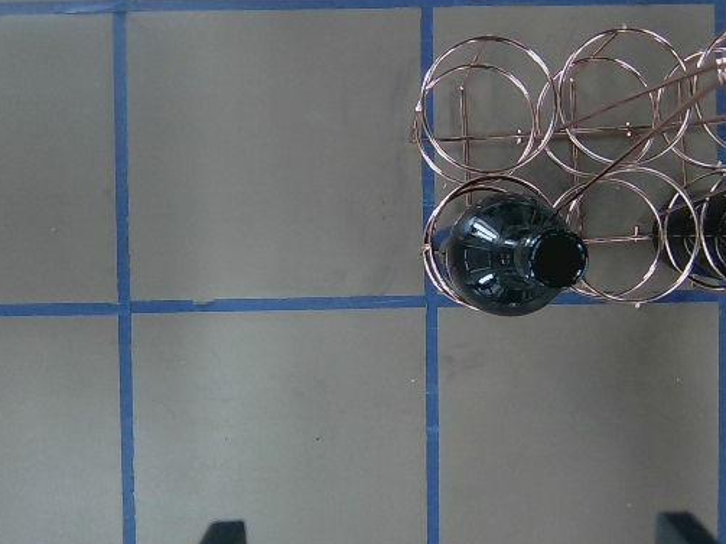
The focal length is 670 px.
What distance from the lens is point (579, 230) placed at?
0.53m

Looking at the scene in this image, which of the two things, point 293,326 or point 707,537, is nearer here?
point 707,537

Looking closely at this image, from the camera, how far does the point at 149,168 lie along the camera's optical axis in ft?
1.78

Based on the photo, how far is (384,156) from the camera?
0.54m

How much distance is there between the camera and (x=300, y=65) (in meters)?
0.54

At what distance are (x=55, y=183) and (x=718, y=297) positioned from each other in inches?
21.21

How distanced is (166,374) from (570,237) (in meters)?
0.38

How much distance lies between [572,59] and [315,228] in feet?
0.77

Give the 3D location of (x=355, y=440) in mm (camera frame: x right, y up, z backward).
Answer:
(-6, -137, -539)

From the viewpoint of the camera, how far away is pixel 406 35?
1.747 ft

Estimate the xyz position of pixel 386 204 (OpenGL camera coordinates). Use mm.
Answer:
(19, 54, -535)

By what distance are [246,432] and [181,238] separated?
0.16 m

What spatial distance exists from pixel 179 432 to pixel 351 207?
22.8cm

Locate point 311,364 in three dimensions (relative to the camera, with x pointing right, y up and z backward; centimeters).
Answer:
(-4.2, -7.4, -53.9)

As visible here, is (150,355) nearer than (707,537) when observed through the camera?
No

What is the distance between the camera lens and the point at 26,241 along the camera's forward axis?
0.55 m

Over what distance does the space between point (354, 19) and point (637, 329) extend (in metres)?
0.34

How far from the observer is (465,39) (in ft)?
1.73

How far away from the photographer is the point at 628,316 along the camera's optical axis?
528mm

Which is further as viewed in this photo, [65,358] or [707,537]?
[65,358]

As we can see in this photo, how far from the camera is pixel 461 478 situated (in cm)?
53.5
